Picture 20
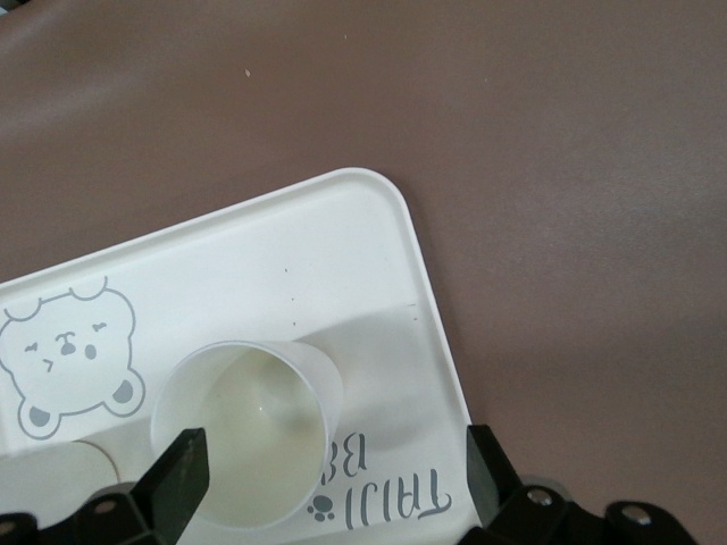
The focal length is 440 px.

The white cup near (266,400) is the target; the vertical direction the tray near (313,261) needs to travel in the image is down.
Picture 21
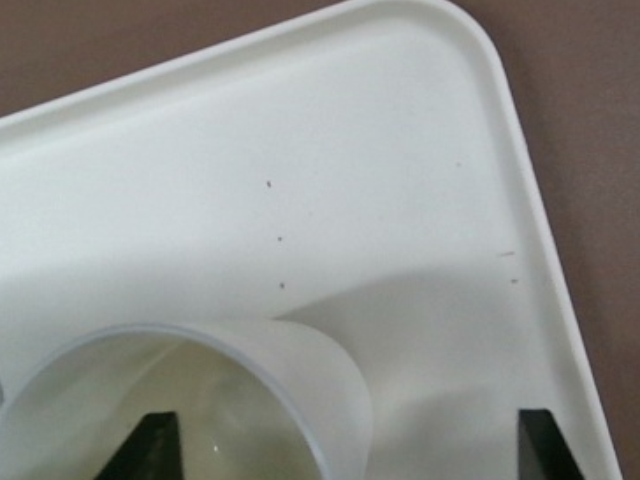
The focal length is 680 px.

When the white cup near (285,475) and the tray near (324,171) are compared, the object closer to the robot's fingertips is the white cup.
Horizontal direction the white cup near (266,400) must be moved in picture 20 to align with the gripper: right.
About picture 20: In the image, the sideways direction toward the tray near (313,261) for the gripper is left.
